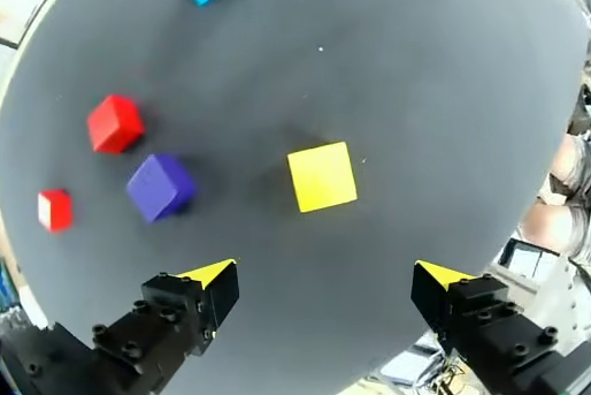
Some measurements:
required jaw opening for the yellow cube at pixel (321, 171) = 3.0 cm
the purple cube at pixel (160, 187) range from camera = 11.4 cm
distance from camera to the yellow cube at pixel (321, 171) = 12.1 cm
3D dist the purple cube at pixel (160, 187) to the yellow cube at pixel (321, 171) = 9.2 cm
